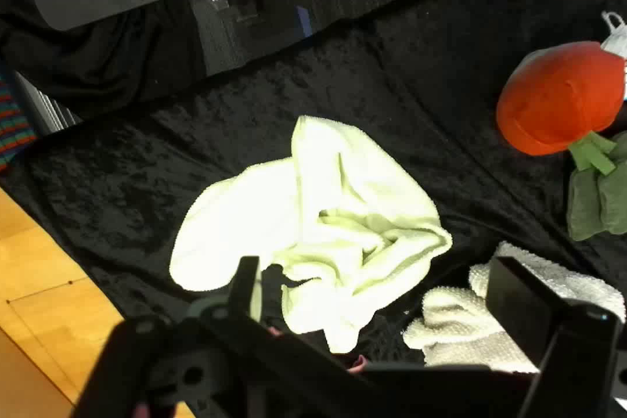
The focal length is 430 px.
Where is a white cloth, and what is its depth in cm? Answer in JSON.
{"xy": [325, 211], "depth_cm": 39.6}
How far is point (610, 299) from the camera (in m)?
0.373
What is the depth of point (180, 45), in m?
1.278
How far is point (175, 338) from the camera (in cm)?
11.1
